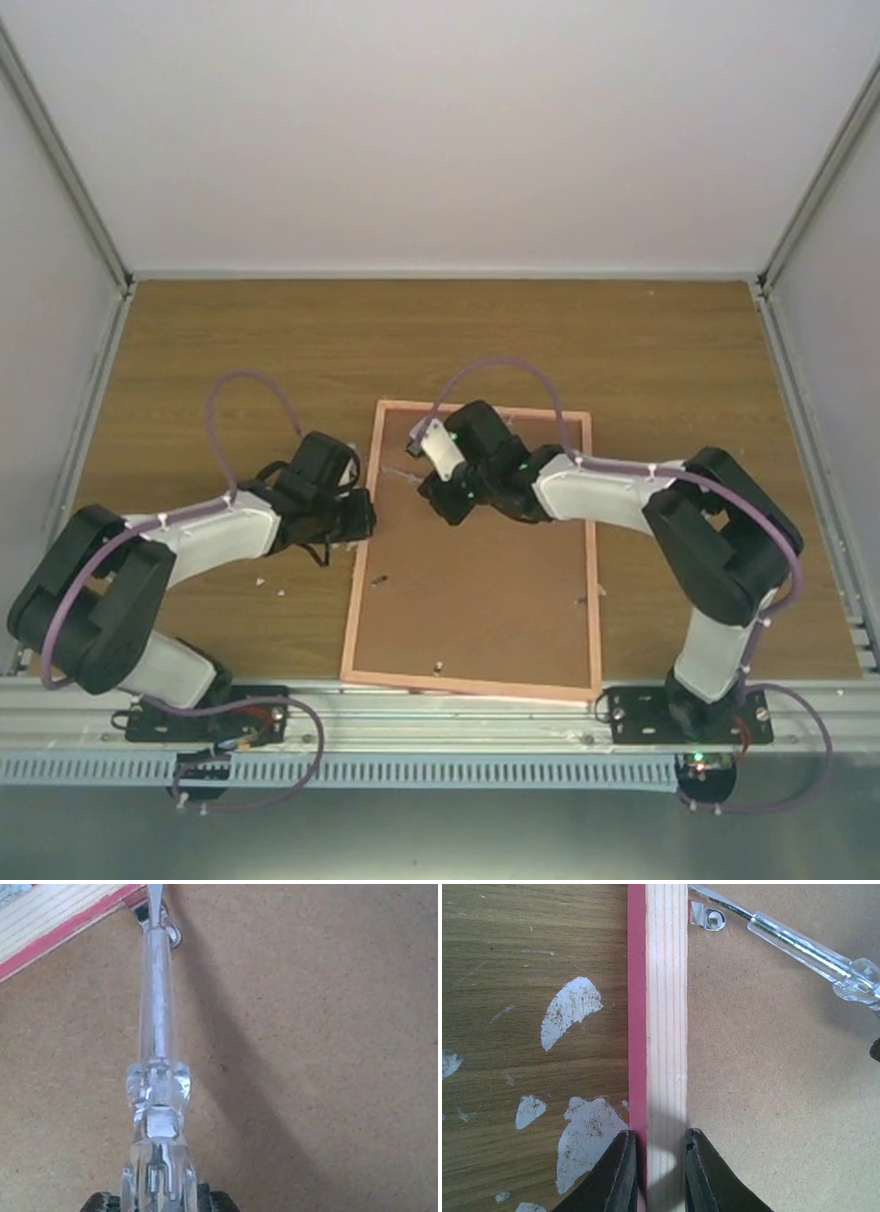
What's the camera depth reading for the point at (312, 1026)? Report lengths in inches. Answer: approximately 5.2 inches
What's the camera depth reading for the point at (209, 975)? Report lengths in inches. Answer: approximately 5.3 inches
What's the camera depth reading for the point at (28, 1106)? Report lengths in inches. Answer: approximately 4.9 inches
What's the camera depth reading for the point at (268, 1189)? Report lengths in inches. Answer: approximately 4.8 inches
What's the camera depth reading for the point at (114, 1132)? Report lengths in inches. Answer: approximately 4.9 inches
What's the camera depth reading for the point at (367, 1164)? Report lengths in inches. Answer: approximately 4.8 inches
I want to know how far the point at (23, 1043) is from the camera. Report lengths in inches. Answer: approximately 5.0 inches
